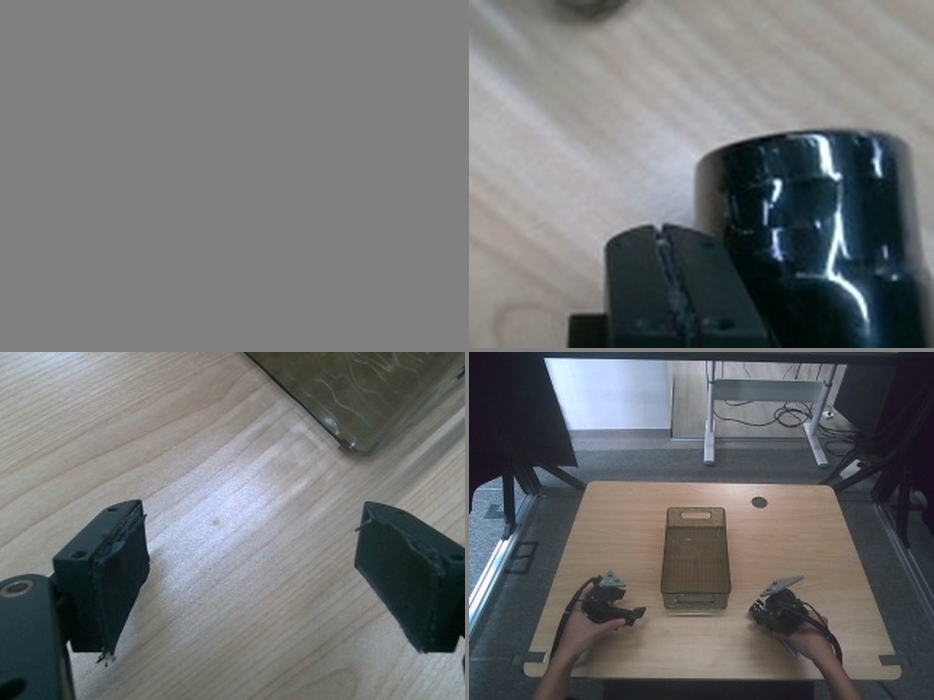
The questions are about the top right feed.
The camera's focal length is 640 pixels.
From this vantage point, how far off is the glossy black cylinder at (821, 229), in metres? 0.09 m.
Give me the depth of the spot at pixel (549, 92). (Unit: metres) 0.15 m.
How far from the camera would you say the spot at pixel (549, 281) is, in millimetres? 133 mm.
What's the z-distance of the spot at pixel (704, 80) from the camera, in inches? 6 in.
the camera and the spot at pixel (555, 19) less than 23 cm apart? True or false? True.
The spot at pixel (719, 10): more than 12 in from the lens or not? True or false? False.
